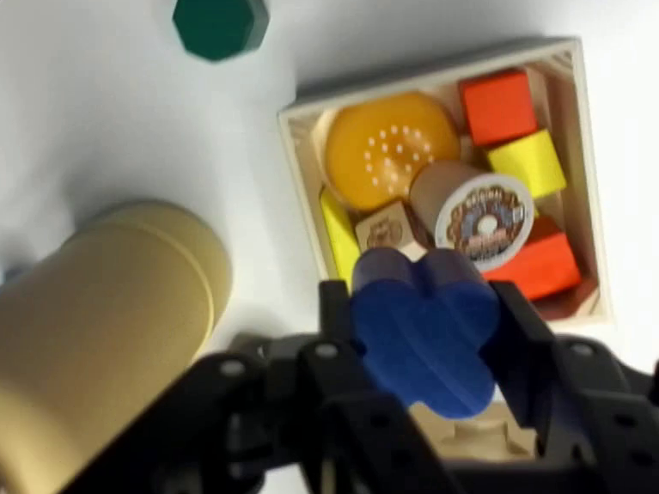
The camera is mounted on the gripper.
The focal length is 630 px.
The camera's distance to the shallow wooden tray at (586, 198) comes out to 291 millimetres.
The camera's distance to the blue block at (432, 347) comes out to 156 millimetres.
The straight-line distance between the shallow wooden tray at (586, 198) and the blue block at (432, 347) is 169 millimetres.
By my estimate, point (387, 59) is 334 millimetres from the camera.
In this photo, of point (25, 414) and point (511, 154), the more distant one is point (511, 154).
Comparing point (372, 344) with point (613, 180), the nearer to the camera is point (372, 344).
